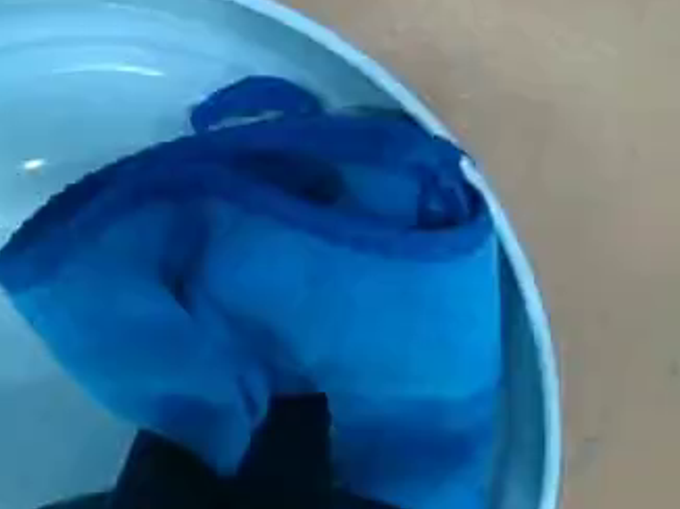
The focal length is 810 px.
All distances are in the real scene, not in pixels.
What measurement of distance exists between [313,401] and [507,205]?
75 millimetres

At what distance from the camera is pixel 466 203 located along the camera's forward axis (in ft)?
0.508

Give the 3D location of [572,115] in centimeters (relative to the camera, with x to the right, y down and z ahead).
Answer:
(5.4, -3.2, 18.8)

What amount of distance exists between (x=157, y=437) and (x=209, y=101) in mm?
76

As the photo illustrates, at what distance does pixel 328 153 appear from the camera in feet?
0.502

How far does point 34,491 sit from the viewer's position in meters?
0.193

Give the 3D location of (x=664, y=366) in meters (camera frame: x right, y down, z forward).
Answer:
(0.077, 0.026, 0.199)

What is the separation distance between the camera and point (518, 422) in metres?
0.178

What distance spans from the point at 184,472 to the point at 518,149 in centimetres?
10.8

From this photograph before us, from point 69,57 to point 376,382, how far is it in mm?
94

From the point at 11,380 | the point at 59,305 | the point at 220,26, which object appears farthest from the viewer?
the point at 11,380

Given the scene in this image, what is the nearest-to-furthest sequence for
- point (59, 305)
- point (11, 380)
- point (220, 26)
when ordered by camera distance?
point (59, 305) → point (220, 26) → point (11, 380)

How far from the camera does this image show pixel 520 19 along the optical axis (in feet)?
0.602

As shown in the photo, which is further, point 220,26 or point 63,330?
point 220,26

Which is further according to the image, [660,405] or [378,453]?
[660,405]

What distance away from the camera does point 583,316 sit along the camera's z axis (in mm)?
196

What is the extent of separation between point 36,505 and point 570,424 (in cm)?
12.9

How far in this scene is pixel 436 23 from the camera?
18.3cm

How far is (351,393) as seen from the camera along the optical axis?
14.8 centimetres

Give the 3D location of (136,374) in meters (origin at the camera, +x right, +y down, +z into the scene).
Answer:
(-0.035, 0.020, 0.139)

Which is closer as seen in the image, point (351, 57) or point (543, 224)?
point (351, 57)

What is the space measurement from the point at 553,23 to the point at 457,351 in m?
0.083

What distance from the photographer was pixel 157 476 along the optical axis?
0.393 feet
